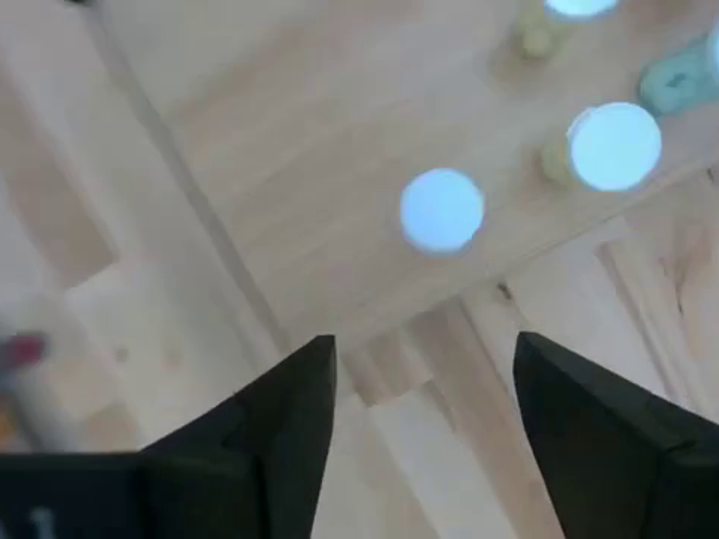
> Can you tell me the distance from the gripper's fingers to the white cap near (441, 204)?
approx. 5.7 cm
